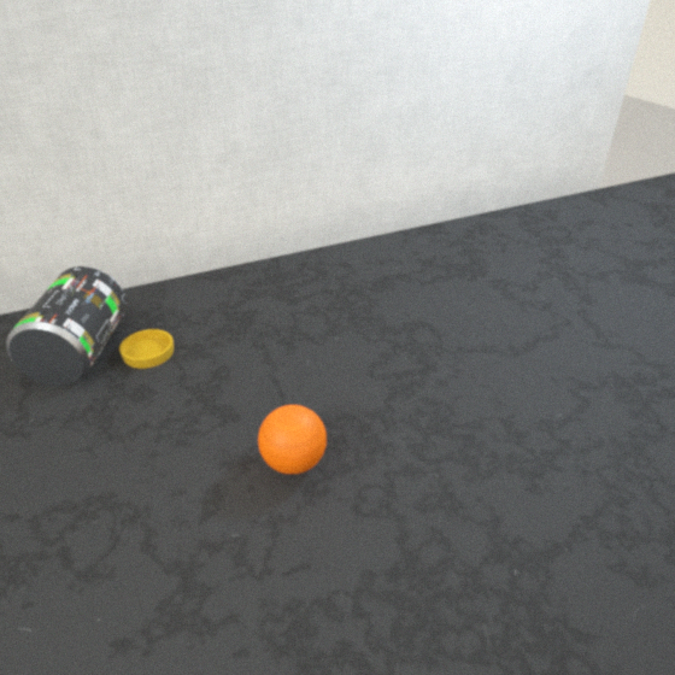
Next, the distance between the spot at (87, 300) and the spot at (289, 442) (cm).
26 cm.
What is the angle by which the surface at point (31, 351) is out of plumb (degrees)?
0 degrees.
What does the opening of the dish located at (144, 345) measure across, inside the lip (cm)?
5 cm.
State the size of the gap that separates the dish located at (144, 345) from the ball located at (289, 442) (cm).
16 cm.
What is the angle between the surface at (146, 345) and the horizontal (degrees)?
2 degrees.
